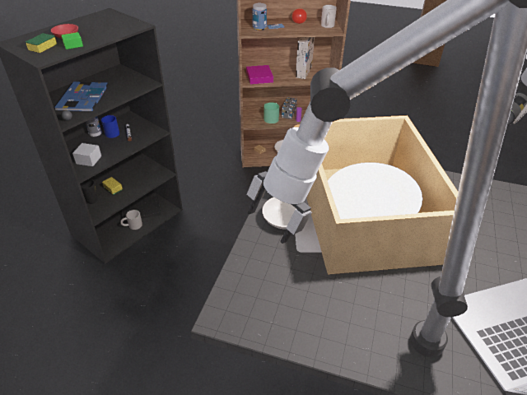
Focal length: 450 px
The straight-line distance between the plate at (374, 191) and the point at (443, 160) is 1.957 meters.
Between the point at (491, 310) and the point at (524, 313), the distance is 0.071 meters.
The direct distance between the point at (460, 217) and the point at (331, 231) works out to 0.354 meters.
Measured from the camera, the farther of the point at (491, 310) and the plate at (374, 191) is the plate at (374, 191).
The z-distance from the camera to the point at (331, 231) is 0.994 meters.
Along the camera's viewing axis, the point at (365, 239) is 0.989 meters out.
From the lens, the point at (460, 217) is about 0.674 meters away.
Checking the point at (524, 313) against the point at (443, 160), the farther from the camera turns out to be the point at (443, 160).
